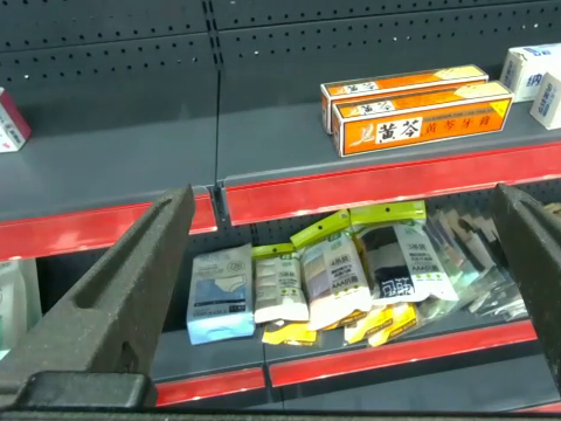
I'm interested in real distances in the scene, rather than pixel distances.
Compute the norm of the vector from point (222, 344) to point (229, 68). Approx. 51 cm
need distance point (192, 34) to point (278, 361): Approx. 59 cm
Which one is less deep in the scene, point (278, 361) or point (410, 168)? Point (410, 168)
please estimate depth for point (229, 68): Approx. 59 cm
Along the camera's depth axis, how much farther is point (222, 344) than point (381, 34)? Approx. 15 cm
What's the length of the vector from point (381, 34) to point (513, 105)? Approx. 25 cm
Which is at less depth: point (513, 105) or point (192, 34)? Point (513, 105)
